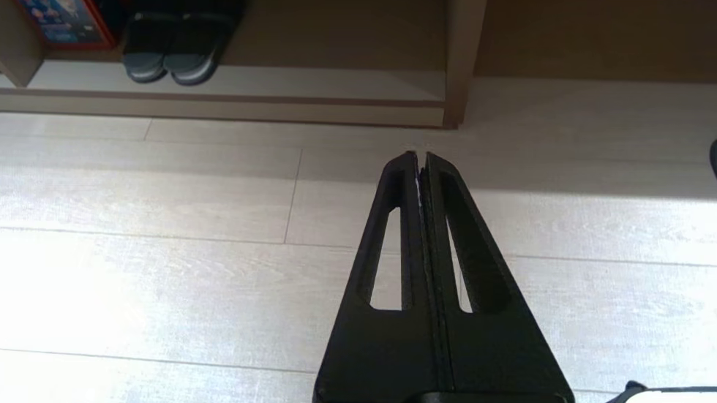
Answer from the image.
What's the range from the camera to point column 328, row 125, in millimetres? ~911 mm
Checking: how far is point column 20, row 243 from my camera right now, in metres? ~0.829 m
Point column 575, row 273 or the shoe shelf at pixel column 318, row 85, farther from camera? the shoe shelf at pixel column 318, row 85
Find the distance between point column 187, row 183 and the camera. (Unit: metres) ~0.867 m
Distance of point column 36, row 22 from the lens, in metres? ~0.893 m
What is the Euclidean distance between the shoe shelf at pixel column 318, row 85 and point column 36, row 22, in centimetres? ~54.1 cm
